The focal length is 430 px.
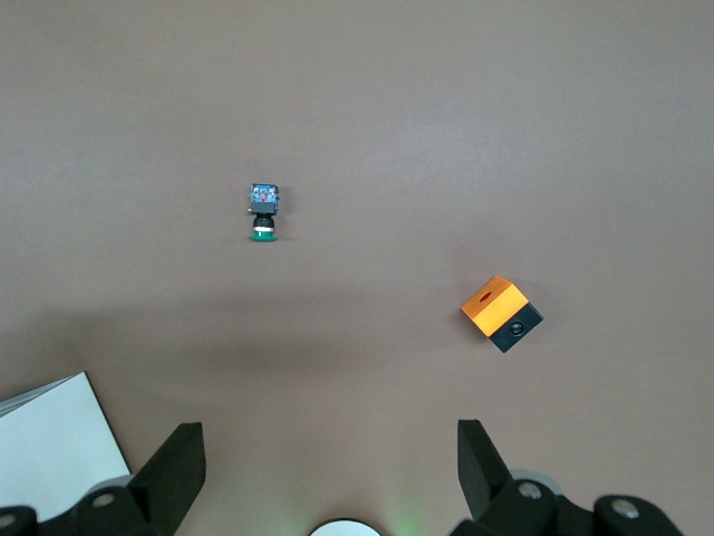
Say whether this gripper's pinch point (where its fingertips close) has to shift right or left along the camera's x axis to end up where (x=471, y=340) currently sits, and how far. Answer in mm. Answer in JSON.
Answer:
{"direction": "right", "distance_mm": 180}

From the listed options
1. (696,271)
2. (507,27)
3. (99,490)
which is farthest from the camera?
(696,271)

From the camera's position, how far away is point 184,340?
663 millimetres

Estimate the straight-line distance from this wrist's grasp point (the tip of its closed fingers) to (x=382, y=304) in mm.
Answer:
486

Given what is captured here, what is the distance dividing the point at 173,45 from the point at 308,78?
0.196 m

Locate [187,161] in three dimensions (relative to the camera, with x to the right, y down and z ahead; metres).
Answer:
(-0.249, -0.158, 0.625)

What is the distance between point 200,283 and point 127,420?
10.14 inches

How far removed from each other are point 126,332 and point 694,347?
2.841 ft

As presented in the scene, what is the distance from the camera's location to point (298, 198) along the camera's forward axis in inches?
24.75

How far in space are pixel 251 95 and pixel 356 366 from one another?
0.426 m

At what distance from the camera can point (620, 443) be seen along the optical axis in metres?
0.670

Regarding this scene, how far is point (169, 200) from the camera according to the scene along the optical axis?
2.080 ft

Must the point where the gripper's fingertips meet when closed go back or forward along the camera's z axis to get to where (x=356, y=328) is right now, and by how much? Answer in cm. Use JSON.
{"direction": "forward", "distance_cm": 49.1}

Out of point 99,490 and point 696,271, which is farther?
point 696,271

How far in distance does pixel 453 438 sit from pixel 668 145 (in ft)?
1.744

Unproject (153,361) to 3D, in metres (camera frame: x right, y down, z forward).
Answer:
(-0.321, 0.142, 0.669)

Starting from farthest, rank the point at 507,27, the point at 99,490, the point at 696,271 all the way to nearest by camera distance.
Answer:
the point at 696,271 → the point at 507,27 → the point at 99,490

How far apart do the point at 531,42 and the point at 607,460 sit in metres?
0.638

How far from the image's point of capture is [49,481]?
53.7 cm

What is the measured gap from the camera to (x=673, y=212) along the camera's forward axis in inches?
24.30

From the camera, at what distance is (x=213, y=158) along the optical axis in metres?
0.624

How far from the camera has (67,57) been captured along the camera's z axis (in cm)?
60.8

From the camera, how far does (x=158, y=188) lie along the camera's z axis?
2.072ft

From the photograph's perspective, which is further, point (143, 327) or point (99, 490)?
point (143, 327)

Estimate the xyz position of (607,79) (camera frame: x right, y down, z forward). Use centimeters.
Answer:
(34.5, -26.4, 59.4)

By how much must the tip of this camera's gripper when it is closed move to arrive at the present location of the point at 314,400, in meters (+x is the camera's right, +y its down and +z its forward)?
(-0.060, 0.144, 0.508)

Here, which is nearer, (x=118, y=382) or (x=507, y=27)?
(x=507, y=27)
